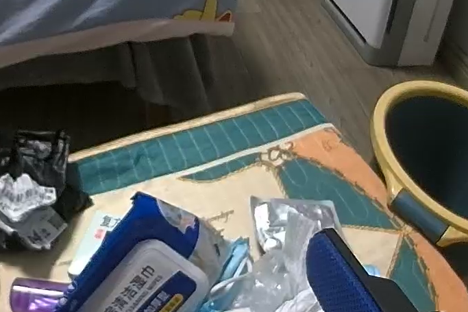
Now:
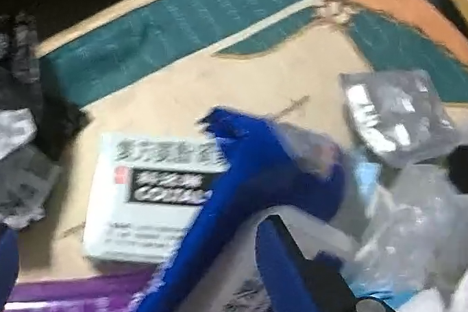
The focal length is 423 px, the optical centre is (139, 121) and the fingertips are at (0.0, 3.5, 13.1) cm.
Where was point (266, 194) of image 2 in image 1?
[147, 232]
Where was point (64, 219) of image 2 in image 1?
[63, 254]
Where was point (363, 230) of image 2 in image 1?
[222, 274]
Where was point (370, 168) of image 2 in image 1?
[243, 249]
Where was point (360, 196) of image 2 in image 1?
[230, 261]
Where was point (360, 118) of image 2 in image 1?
[259, 225]
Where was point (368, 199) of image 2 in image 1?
[237, 264]
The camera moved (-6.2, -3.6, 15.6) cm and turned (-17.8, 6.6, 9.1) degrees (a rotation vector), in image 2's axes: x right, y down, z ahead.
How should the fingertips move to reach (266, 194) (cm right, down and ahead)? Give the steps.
In image 1: (147, 232)
Lens distortion: small
Without the rotation = (147, 232) rotated by (17.8, -6.6, -9.1) degrees = (105, 100)
Disparity in x = 105 − 266 = -161 px
Pixels from centre = 105 − 139 = -34 px
Depth = (focal length × move right − pixels from centre × move ahead) ÷ disparity = (423 × (-6.2) − (-34) × 15.6) ÷ (-161) = (-2622.6 − (-530.4)) ÷ (-161) = -2092.2 ÷ (-161) = 13.0 cm
Right of the camera ≈ 4.1 cm
Down from the camera ≈ 2.3 cm
From the fingertips = (right, down, depth) − fingertips = (4.1, 2.3, 13.0) − (0.0, 3.5, 13.1) = (4.1, -1.2, -0.1) cm
Would closing now pinch that exact spot? maybe
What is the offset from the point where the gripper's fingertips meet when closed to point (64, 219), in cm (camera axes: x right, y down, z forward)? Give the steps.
In image 1: (63, 254)
Lens distortion: too large to triangulate
Depth by eye ≈ 22.9 cm
Right of the camera ≈ -4.2 cm
Down from the camera ≈ 5.5 cm
From the fingertips = (right, down, depth) − fingertips = (-4.2, 5.5, 22.9) − (0.0, 3.5, 13.1) = (-4.2, 2.0, 9.8) cm
Would closing now pinch that exact spot? no
